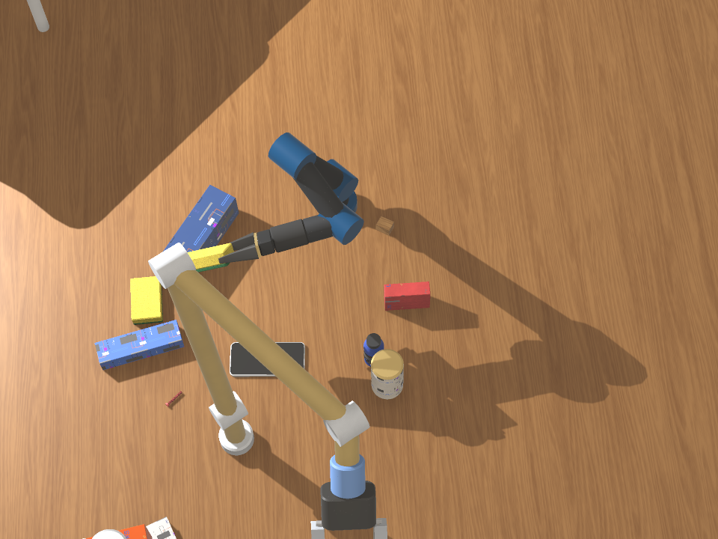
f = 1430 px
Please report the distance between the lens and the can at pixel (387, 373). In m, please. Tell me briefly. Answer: 2.85 m or so.
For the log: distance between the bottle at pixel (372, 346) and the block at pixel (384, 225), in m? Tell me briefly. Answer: Around 0.32 m.
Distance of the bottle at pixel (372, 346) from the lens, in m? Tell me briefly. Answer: It's 2.90 m away.
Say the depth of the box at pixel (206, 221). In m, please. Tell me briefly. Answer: Looks like 3.05 m.
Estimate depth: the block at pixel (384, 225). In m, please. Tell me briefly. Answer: 3.09 m.
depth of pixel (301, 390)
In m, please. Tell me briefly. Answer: Estimated at 2.32 m.
